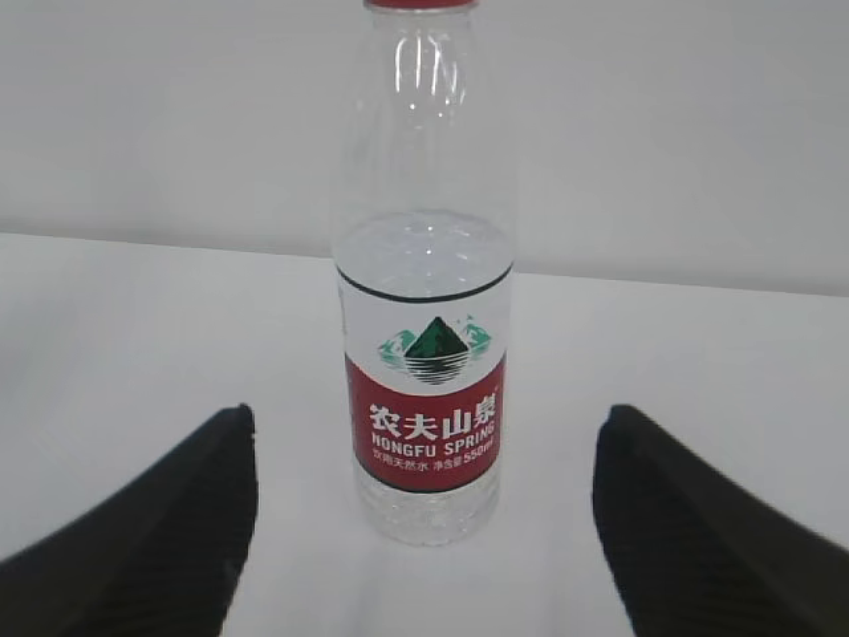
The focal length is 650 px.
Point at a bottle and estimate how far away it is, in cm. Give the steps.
Pixel: (426, 202)
Edges: (338, 269), (509, 274)
Apparent size = √((509 − 338)² + (274 − 269)²) = 171 px
Physical size ≈ 5.7 cm
Distance from the camera = focal length × physical size / apparent size = 650 × 5.7 / 171 = 21.7 cm
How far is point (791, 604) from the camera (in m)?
0.063
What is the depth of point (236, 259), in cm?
48.2
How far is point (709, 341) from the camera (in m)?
0.391
